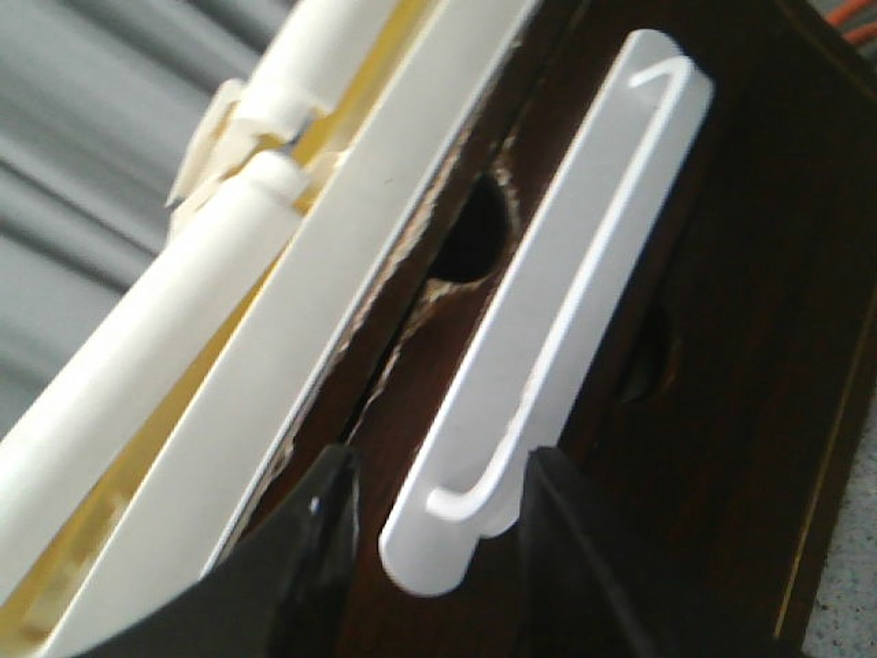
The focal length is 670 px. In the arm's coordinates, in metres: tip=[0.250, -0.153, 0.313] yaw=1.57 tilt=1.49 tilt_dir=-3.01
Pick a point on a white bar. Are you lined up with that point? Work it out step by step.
White bar: pixel (576, 261)
Where the gripper would land if lowered straight down: (436, 493)
Gap right in the picture ~ 0.019 m
Gap up in the picture ~ 0.104 m
Picture right, in the arm's axes = (cos(yaw), sin(yaw)) = (cos(1.57), sin(1.57)) = (0.001, 1.000)
Picture up, in the arm's axes = (-sin(yaw), cos(yaw)) = (-1.000, 0.001)
Move = gap right * picture right + gap up * picture up = 0.019 * (0.001, 1.000) + 0.104 * (-1.000, 0.001) = (-0.104, 0.019) m
Target = tip + move = (0.250, -0.153) + (-0.104, 0.019) = (0.146, -0.134) m
Distance to move = sqrt((-0.104)**2 + 0.019**2) = 0.106 m
Lined up (within 0.02 m)? 0.106 >= 0.02, so no
